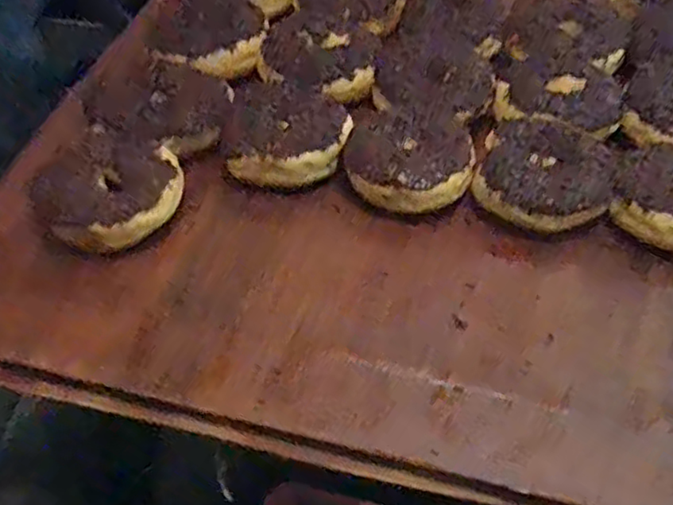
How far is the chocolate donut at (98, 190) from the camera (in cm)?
41.9
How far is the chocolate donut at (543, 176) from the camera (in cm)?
43.1
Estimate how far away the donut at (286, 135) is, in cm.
45.6
